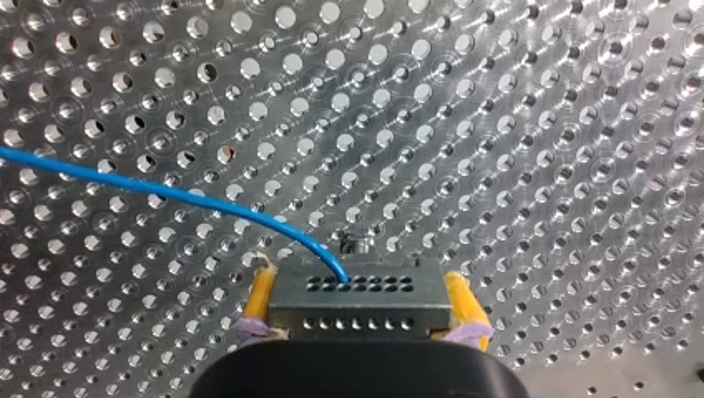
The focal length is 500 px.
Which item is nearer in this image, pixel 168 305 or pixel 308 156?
pixel 308 156

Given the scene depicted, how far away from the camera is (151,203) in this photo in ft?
0.85

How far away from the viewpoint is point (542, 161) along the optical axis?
25.7 cm

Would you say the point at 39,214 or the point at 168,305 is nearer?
the point at 39,214

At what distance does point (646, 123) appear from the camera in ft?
0.82

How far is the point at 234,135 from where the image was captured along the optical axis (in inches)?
9.73

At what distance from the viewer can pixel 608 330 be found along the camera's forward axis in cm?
30.2

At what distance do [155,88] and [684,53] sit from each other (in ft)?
0.82

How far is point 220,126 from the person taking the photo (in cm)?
24.5

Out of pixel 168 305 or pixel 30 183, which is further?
pixel 168 305

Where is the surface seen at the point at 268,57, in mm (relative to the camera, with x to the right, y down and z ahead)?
(-40, -72, 233)

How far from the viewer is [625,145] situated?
0.836 feet

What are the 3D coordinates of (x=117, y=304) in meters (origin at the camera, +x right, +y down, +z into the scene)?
(-0.135, 0.052, 0.286)

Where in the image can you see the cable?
[165,193]

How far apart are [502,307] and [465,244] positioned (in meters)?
0.05

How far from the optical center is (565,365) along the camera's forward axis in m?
0.31

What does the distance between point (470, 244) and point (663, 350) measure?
147 millimetres
